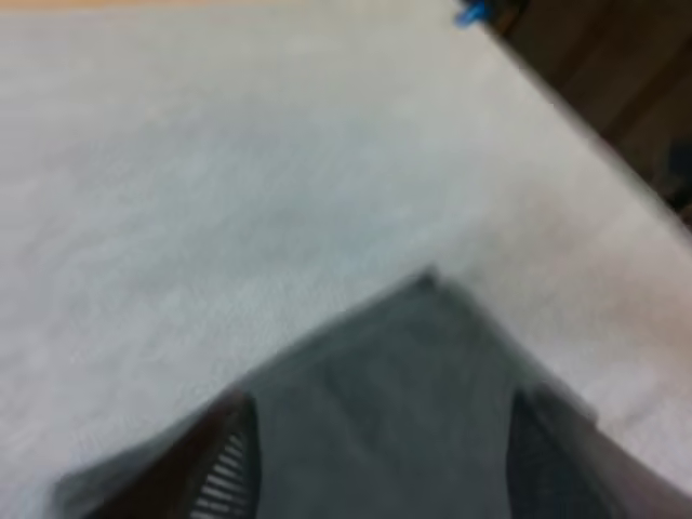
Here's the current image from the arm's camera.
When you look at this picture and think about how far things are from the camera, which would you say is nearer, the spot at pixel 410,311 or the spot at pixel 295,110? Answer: The spot at pixel 410,311
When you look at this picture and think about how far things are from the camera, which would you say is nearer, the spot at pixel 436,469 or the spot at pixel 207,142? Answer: The spot at pixel 436,469
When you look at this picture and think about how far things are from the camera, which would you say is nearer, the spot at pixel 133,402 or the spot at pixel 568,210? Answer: The spot at pixel 133,402
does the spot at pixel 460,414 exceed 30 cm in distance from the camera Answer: Yes
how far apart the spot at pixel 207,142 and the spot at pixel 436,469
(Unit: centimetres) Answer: 25.0 cm
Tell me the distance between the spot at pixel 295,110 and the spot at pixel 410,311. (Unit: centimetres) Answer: 18.2 cm
